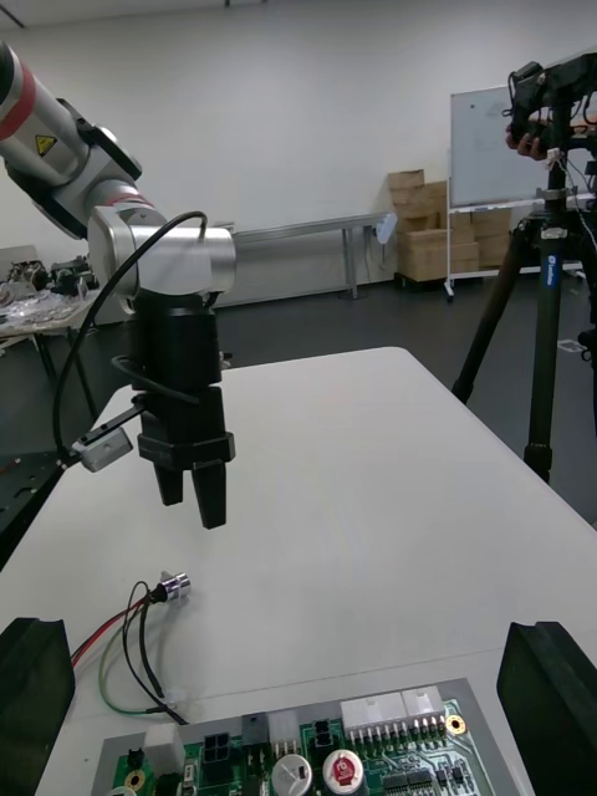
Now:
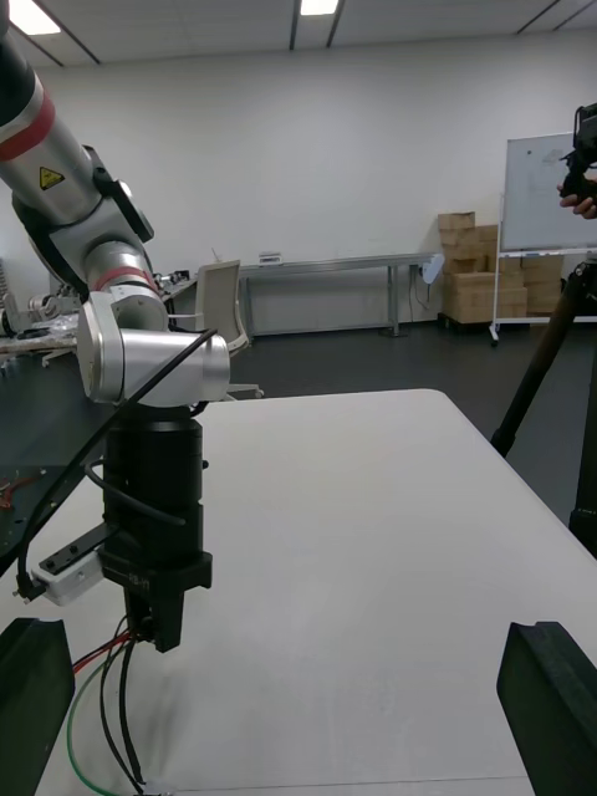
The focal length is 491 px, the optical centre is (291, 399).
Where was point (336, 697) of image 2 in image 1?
[334, 612]
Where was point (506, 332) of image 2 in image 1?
[460, 287]
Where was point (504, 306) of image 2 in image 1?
[457, 261]
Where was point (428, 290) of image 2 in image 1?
[383, 250]
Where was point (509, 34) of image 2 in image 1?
out of view
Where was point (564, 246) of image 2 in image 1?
[510, 199]
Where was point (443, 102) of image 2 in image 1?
[385, 57]
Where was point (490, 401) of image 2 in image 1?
[449, 355]
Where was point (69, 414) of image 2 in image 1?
[33, 402]
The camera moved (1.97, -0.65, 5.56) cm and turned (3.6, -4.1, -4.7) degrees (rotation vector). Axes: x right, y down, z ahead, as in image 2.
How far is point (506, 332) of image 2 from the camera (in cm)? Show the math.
In image 1: (460, 287)
Lens distortion: small
Corrected for the turn = (460, 287) rotated by (-3.6, 4.1, 4.7) degrees = (506, 332)
Disparity in x = 506 - 506 = 0 px, too small to triangulate
Estimated depth ≈ 493.4 cm
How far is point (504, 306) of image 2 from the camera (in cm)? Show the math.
In image 1: (457, 261)
Lens distortion: small
Corrected for the turn = (457, 261) rotated by (-3.6, 4.1, 4.7) degrees = (504, 306)
Disparity in x = 504 - 504 = 0 px, too small to triangulate
Estimated depth ≈ 474.6 cm
